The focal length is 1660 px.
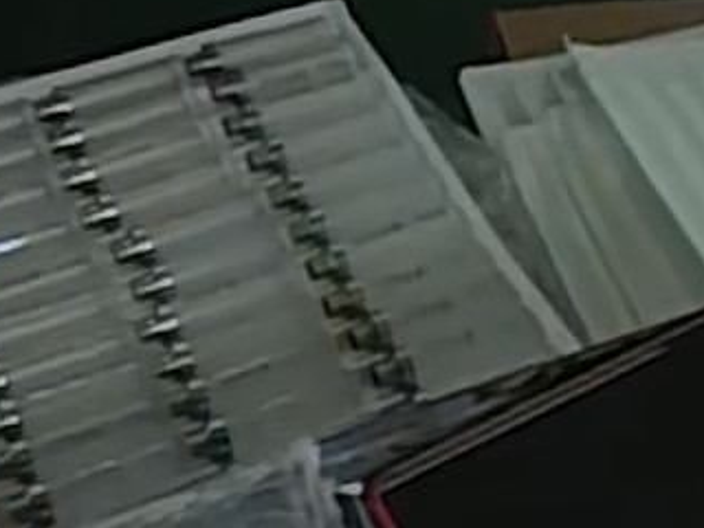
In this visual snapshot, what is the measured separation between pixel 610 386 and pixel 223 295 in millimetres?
389

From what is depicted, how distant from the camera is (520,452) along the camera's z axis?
0.49m

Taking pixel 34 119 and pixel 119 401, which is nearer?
pixel 119 401

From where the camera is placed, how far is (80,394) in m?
0.81

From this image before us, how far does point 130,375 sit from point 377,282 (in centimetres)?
13.3

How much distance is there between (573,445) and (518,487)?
21 mm

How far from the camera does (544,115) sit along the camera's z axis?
3.336 ft

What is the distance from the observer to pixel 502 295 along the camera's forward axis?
0.85 m

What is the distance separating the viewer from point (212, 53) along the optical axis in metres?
0.97

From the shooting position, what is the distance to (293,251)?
88.0cm

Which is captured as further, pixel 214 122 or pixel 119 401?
pixel 214 122

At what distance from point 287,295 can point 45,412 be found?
5.32 inches

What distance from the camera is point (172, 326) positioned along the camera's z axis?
848 mm

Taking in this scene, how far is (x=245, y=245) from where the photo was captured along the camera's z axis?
88.2 cm

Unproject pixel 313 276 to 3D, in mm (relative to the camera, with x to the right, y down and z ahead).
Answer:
(-20, 6, 869)

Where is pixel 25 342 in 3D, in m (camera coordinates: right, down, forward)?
(-0.164, 0.039, 0.849)

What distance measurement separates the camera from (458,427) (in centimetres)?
49.5

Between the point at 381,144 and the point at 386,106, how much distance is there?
38 mm

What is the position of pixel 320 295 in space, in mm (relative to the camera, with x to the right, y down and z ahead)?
(-16, 16, 854)

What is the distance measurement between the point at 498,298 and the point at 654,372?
1.151ft
